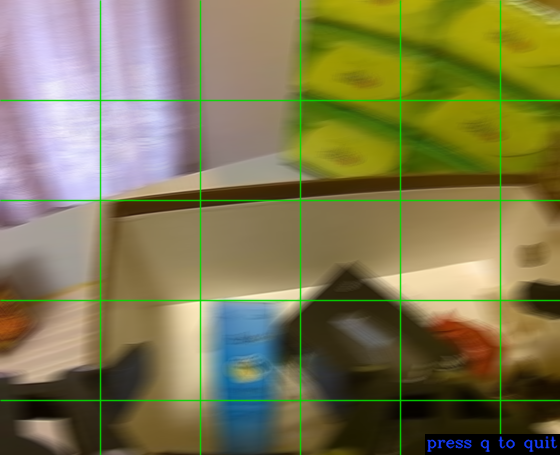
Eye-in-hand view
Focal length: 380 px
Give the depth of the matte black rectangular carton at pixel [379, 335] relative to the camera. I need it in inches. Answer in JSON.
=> {"answer_in": 9.6}
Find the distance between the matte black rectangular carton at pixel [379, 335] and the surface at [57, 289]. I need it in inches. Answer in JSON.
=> {"answer_in": 10.8}
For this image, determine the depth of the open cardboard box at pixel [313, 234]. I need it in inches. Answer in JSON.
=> {"answer_in": 10.6}
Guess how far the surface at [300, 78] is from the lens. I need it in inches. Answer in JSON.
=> {"answer_in": 15.0}
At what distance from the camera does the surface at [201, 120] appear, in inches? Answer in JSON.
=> {"answer_in": 47.9}
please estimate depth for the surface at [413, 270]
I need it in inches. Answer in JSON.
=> {"answer_in": 13.4}
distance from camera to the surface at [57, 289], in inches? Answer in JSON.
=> {"answer_in": 11.6}
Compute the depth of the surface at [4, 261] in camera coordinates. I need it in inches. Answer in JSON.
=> {"answer_in": 12.1}
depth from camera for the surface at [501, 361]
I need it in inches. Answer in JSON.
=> {"answer_in": 9.9}
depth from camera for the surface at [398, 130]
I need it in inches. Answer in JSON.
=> {"answer_in": 13.9}
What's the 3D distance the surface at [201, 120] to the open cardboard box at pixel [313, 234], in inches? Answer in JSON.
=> {"answer_in": 41.5}
